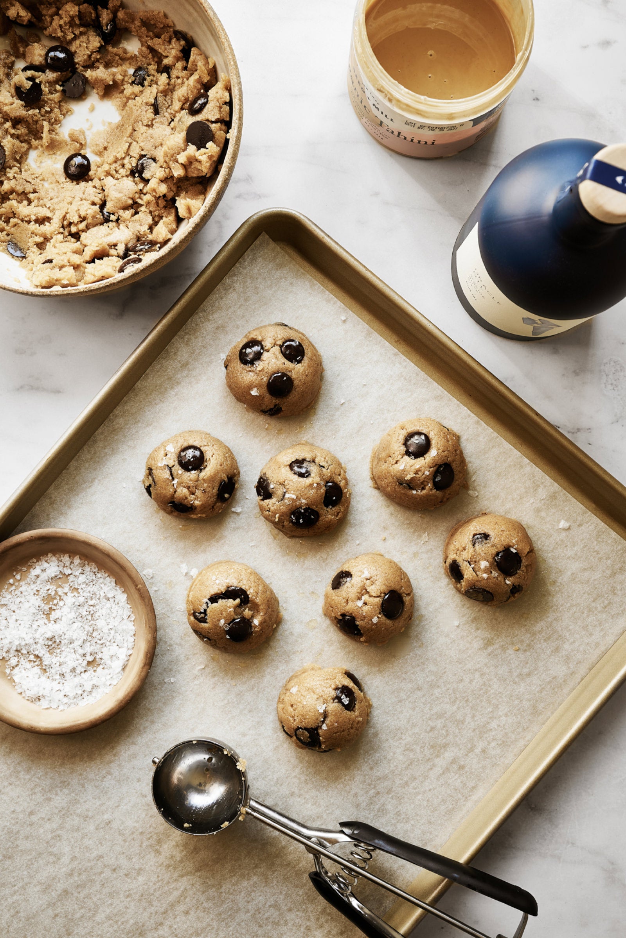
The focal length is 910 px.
What's the distance from my viewpoint to the black handle grip at (444, 866), in mm?
Answer: 357
Tell me which of the spot at pixel (76, 182) and the spot at pixel (511, 222) sits nearer to the lens.
Answer: spot at pixel (511, 222)
Need depth of the scoop bowl at (200, 786) from the camera. Answer in mm.
Answer: 403
Distance of the spot at pixel (191, 164) from the lens, in mm?
Answer: 386
How much is the distance from the black handle grip at (444, 866) to the scoop bowl at (200, 786), in mm?
Answer: 112
distance from the spot at pixel (76, 182) to the spot at pixel (505, 617), in mm?
Answer: 280
From the camera, how far is the spot at pixel (505, 617), in mm?
Answer: 426
what's the real distance the spot at pixel (191, 164) to the spot at pixel (511, 222)
Answer in mm.
Answer: 139
